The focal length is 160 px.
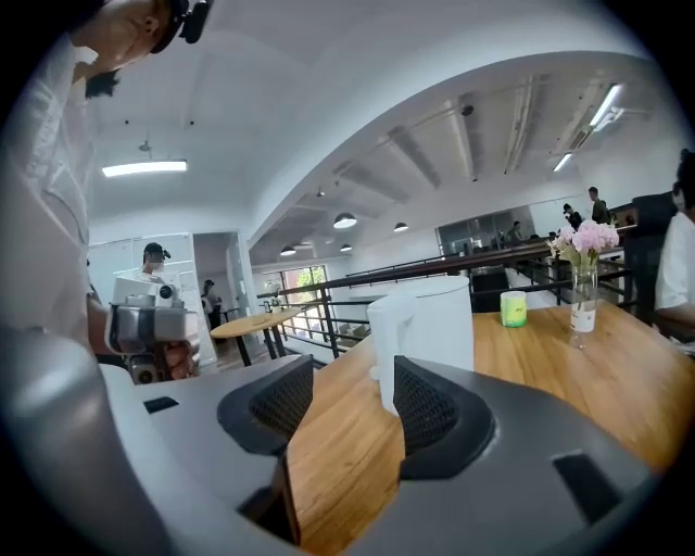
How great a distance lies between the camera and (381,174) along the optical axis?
12.390 feet

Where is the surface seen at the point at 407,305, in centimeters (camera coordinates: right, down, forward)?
(7.6, 3.8, 20.3)

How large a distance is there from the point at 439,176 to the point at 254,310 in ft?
19.903

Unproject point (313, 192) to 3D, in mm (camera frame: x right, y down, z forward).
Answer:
(-869, -2034, 3681)

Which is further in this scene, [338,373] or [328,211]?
[328,211]

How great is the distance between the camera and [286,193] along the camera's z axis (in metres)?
1.923

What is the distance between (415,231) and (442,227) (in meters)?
0.944

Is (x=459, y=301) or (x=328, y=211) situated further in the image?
(x=328, y=211)

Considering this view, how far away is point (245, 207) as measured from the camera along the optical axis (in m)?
3.020

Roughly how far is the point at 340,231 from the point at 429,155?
3.892 m

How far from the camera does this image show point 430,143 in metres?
2.871

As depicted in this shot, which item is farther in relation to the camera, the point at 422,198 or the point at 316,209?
the point at 422,198

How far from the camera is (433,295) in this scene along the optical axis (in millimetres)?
199

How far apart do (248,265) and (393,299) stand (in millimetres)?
3555

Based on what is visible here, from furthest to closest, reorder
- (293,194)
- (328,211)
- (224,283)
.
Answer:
(328,211)
(224,283)
(293,194)

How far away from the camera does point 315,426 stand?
26.4 centimetres

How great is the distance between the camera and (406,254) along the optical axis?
5699 millimetres

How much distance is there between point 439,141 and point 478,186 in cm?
228.0

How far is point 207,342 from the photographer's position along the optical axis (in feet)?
8.314

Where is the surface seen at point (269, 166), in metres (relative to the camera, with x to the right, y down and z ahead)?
(-1.275, -1.768, 2.199)

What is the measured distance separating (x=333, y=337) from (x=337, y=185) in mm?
3368

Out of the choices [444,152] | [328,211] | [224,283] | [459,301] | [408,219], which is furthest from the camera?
[408,219]

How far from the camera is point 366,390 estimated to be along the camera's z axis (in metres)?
0.357
